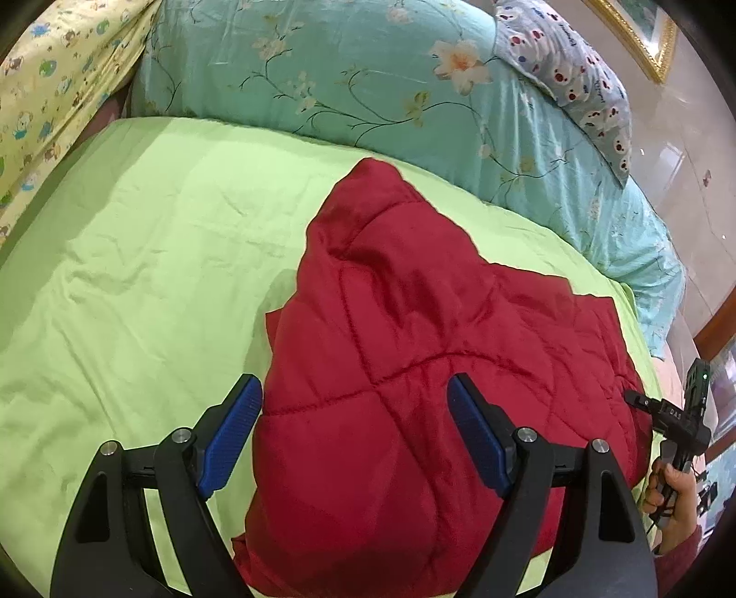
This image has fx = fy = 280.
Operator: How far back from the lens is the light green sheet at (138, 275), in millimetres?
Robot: about 214 mm
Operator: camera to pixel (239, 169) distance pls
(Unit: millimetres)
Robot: about 336 mm
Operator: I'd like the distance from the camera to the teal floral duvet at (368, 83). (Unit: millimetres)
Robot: about 352 mm
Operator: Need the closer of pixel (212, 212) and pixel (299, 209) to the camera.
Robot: pixel (212, 212)
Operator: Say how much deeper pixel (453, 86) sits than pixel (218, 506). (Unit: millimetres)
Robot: about 205 mm
